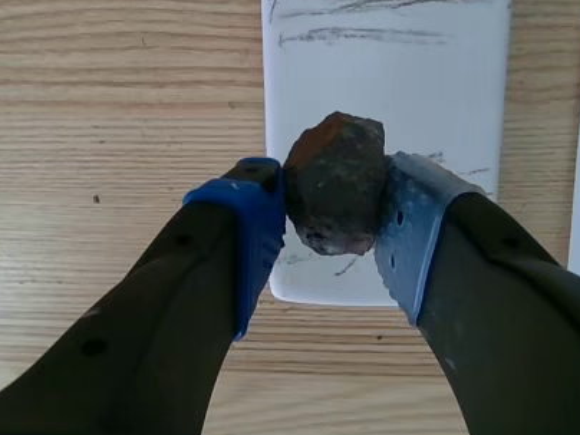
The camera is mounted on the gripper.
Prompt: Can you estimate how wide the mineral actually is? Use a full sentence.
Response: To fit around the mineral, the fingers should spread 2.3 centimeters.

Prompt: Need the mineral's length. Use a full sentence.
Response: End to end, the mineral spans about 3.3 centimeters.

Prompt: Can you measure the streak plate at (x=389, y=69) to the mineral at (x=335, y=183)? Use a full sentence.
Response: A straight line from the streak plate to the mineral would be 3.7 centimeters long.

